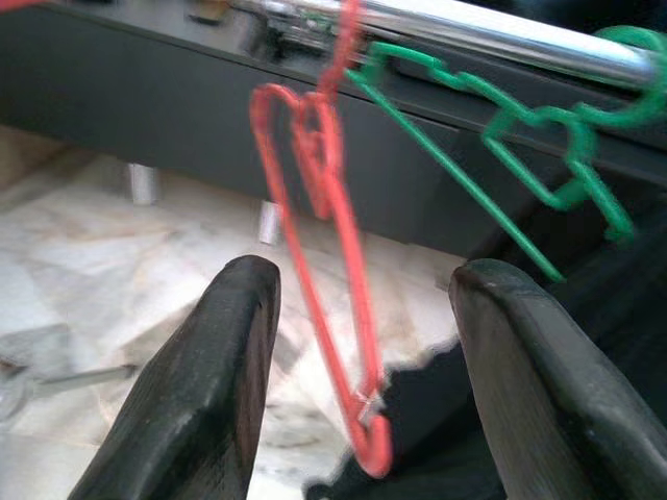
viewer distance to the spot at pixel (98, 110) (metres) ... 0.931
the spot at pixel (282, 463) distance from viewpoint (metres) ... 0.801
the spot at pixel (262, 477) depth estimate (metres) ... 0.777
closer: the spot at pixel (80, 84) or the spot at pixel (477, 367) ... spot at pixel (477, 367)
